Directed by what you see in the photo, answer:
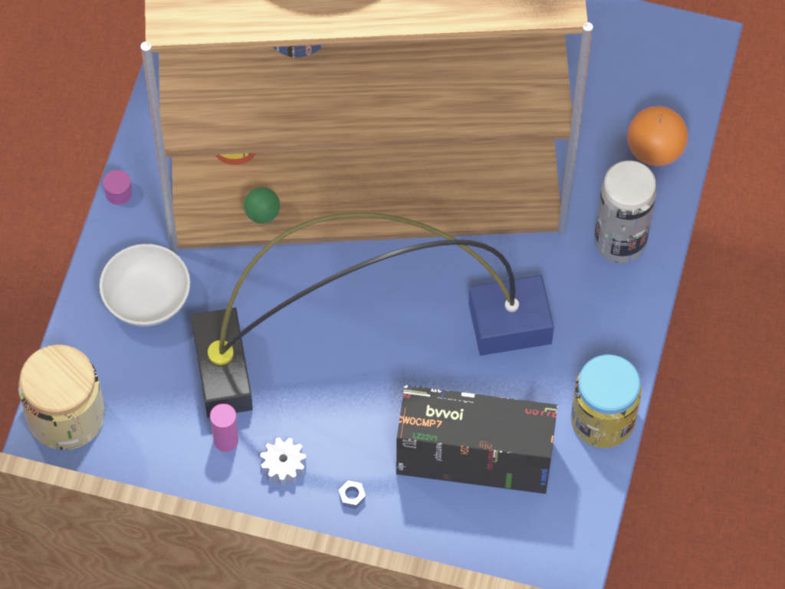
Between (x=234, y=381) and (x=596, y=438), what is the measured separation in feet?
1.35

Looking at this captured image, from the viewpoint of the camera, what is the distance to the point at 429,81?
3049mm

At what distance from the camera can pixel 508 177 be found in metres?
3.24

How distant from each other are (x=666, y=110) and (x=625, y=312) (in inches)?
9.75

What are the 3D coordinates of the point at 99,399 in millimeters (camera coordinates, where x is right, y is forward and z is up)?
(-326, 3054, -117)

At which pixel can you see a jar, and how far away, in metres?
[625,212], 3.094 metres

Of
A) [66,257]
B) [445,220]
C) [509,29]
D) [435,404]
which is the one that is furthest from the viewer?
[66,257]

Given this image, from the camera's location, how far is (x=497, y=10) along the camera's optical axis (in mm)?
2836

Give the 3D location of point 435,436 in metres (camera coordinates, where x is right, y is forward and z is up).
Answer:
(0.046, 2.994, -0.155)

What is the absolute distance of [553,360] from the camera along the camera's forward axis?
314.8 centimetres

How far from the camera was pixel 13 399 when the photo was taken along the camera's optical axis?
4.01 meters

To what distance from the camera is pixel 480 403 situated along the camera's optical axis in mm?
3012

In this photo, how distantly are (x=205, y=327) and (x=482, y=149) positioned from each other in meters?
0.41

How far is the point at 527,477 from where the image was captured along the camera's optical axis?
303.8 cm

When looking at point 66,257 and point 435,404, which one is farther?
point 66,257

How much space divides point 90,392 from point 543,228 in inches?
22.70

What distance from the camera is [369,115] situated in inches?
119.26

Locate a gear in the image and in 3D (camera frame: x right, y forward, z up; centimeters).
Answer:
(280, 468), at (-12.4, 306.3, -19.3)

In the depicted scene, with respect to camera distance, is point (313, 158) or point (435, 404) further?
point (313, 158)
